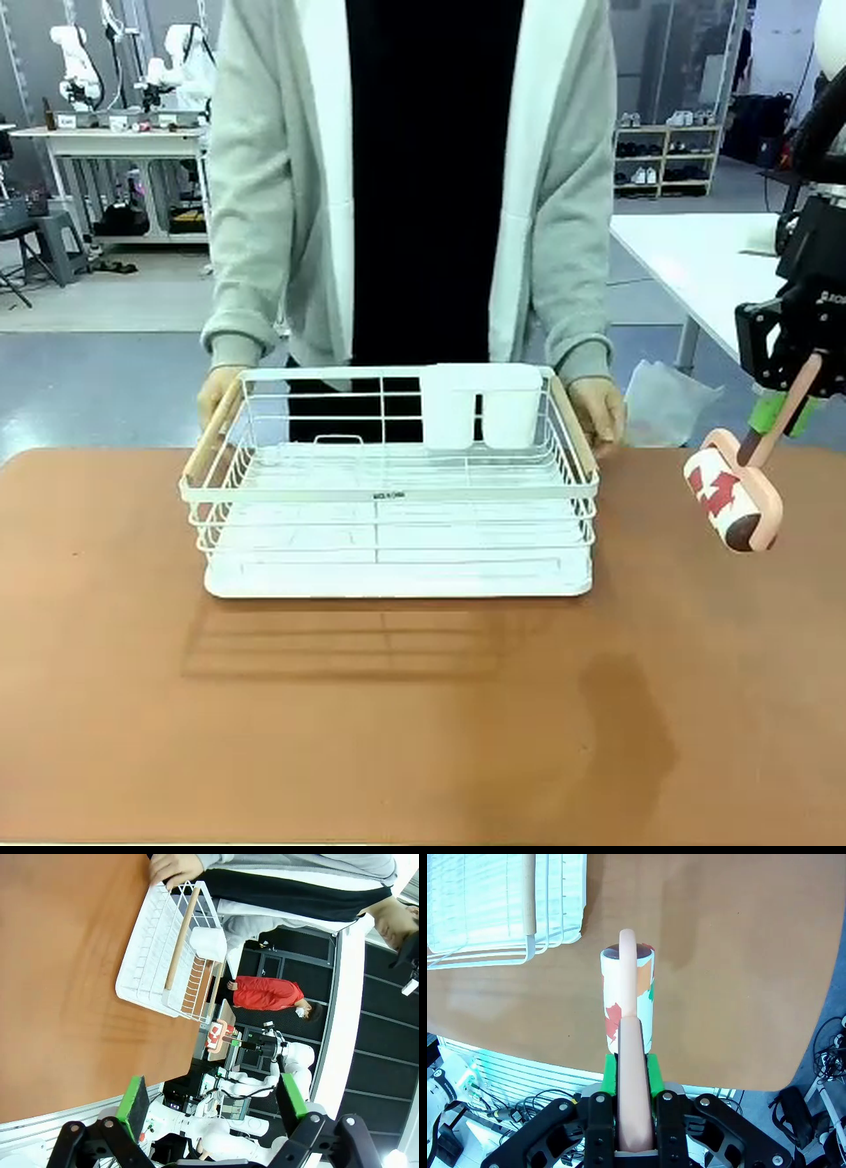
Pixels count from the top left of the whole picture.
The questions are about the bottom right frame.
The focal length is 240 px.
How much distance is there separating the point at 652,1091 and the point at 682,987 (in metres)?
0.264

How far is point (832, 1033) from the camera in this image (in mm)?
1215

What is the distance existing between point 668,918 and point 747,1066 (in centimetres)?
29.8

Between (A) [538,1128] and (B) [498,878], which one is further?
(B) [498,878]

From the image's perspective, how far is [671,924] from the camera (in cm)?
31.9

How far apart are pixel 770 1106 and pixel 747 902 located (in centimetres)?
173.7

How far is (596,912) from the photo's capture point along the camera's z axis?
0.328m

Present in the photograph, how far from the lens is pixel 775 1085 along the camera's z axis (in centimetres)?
41.2

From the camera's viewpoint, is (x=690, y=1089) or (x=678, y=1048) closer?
(x=678, y=1048)

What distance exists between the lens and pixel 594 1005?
1.312 feet

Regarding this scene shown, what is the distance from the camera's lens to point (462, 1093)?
64.8cm

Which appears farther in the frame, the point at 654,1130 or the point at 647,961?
the point at 647,961

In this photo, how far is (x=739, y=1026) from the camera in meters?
0.372

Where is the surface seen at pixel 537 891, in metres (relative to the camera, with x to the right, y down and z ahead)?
(-0.157, -0.195, 0.316)

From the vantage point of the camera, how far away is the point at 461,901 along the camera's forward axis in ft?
1.131

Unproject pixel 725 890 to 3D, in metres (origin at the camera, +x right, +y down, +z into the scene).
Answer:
(0.124, -0.173, 0.284)

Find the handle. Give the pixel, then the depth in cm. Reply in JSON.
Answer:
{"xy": [632, 1069], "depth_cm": 12.4}

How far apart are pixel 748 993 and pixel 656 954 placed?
0.155 meters
